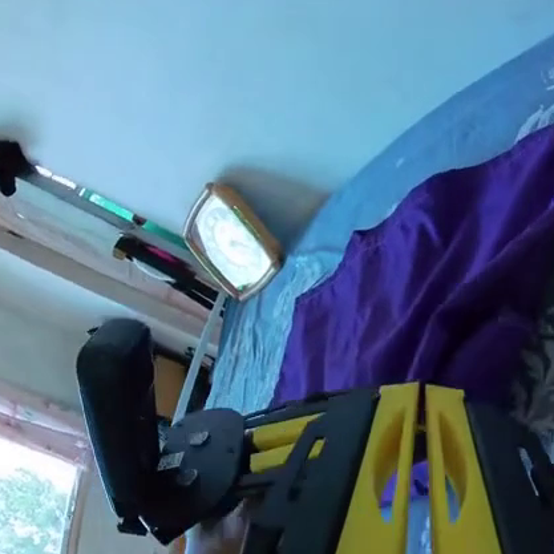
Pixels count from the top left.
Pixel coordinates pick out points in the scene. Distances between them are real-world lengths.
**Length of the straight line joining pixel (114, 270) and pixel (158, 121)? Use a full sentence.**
The segment joining pixel (114, 270) and pixel (158, 121) has a length of 1.63 m.

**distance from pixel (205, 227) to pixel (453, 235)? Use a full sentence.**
Between pixel (205, 227) and pixel (453, 235), the distance is 1.35 m.

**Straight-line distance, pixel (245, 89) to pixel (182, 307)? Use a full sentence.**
Between pixel (245, 89) and pixel (182, 307), the distance is 2.14 m.

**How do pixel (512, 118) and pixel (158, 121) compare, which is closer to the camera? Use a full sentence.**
Of the two, pixel (512, 118) and pixel (158, 121), the one nearest the camera is pixel (512, 118).

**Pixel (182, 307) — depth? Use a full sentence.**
The camera sees pixel (182, 307) at a depth of 3.06 m.

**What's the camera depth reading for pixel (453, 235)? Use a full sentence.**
Pixel (453, 235) has a depth from the camera of 0.53 m.

